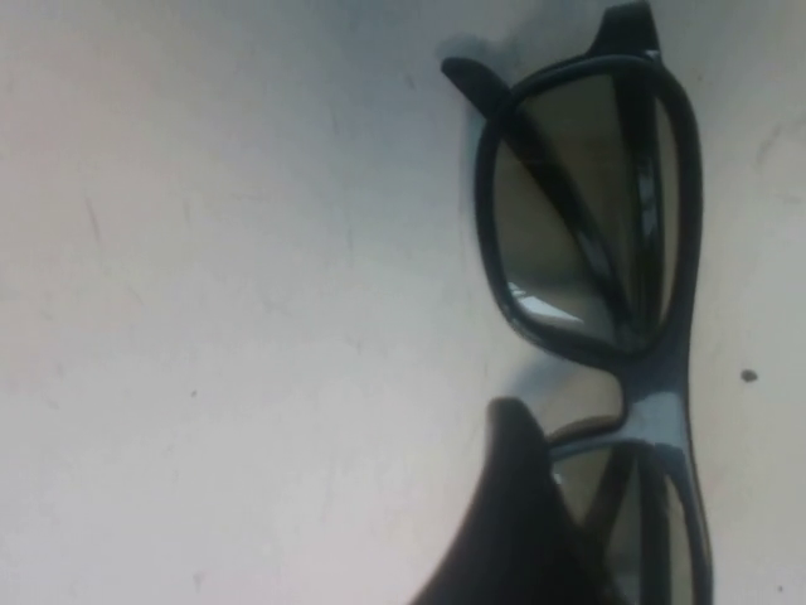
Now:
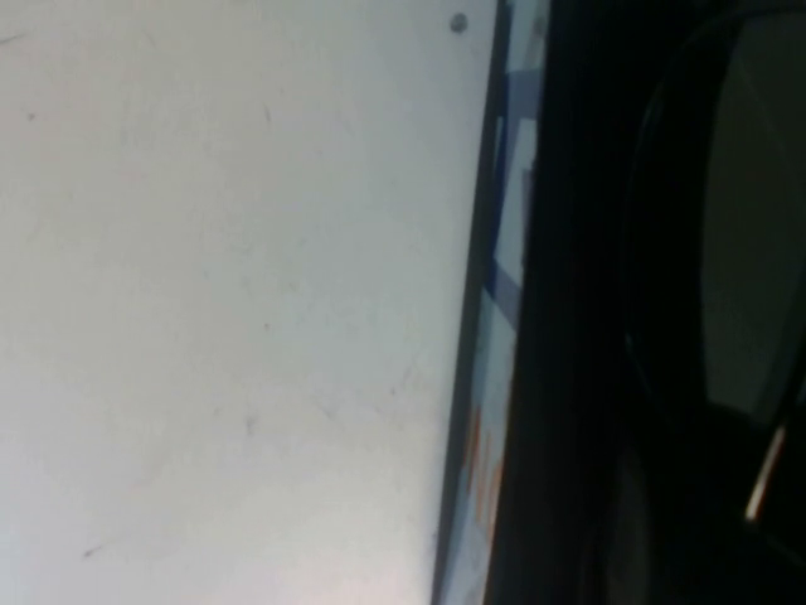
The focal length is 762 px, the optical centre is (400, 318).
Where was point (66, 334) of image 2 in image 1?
out of view
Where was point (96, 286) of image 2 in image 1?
out of view
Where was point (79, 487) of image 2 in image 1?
out of view
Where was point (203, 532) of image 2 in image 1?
out of view
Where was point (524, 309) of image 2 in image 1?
moved
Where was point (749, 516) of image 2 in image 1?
on the gripper
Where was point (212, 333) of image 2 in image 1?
out of view
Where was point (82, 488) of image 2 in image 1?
out of view
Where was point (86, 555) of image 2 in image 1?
out of view
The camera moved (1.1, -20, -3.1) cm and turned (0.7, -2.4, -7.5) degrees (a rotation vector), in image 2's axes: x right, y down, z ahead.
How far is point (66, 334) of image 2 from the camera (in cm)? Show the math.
In image 1: out of view, so can't triangulate
Estimated depth ≈ 15.4 cm
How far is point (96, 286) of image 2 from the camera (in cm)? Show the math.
In image 1: out of view, so can't triangulate
Estimated depth ≈ 15.1 cm
